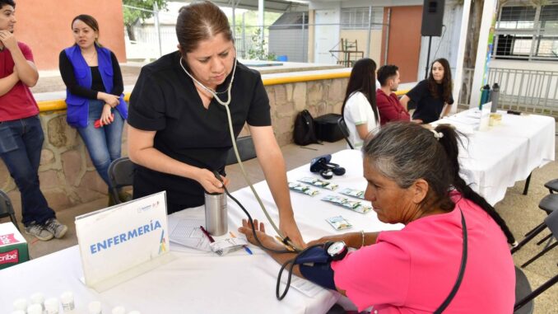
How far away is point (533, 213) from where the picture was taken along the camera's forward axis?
9.84 feet

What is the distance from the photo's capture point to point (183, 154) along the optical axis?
1.34 metres

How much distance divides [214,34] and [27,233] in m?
2.14

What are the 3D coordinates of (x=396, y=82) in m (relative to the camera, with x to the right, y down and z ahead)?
(0.98, -0.62, 3.21)

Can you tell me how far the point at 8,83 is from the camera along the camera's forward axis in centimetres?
216

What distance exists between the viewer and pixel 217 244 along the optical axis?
1115mm

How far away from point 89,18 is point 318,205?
6.87ft

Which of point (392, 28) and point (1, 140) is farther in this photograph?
point (392, 28)

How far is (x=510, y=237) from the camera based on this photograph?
100 cm

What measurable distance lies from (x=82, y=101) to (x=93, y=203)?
0.83 metres

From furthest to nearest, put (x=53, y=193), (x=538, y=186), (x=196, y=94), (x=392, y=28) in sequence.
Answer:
(x=392, y=28)
(x=538, y=186)
(x=53, y=193)
(x=196, y=94)

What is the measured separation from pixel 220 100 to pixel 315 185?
24.6 inches

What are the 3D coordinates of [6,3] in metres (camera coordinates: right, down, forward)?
(-1.44, -0.81, 2.04)

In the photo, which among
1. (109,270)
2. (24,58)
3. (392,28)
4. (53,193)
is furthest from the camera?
(392,28)

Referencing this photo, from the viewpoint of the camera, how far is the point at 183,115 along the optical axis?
125cm

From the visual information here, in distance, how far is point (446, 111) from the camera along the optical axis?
4.29 meters

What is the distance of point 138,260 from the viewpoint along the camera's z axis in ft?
3.34

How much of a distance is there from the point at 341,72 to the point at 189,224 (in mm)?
4326

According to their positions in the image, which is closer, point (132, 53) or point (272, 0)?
point (132, 53)

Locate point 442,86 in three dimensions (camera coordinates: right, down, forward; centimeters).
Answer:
(168, -73, 397)

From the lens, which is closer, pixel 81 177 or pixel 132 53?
pixel 81 177

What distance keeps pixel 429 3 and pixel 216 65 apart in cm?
496

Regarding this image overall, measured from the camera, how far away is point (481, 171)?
2053 millimetres
